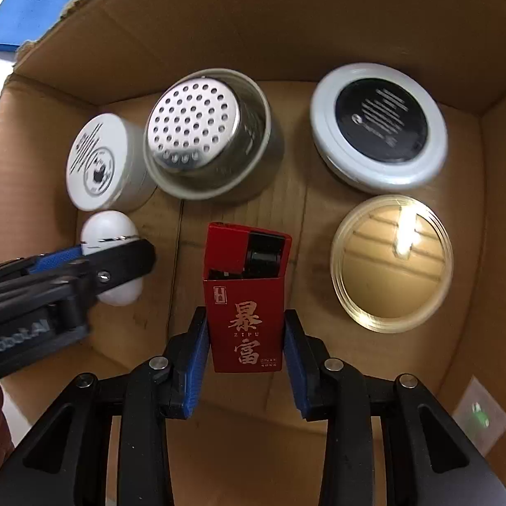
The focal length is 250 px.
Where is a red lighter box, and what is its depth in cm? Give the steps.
Pixel: (237, 313)
Edge pixels: (204, 296), (283, 302)
Apparent size = sqrt((283 - 204)**2 + (302 - 296)**2) = 79 px
Actual size ~ 3.2 cm
Distance from the camera = focal length * actual size / apparent size = 250 * 3.2 / 79 = 10.1 cm
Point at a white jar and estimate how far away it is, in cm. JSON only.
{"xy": [378, 129], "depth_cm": 8.1}
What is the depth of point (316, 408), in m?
0.061
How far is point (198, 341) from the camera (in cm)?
9.0
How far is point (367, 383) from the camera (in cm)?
6.7
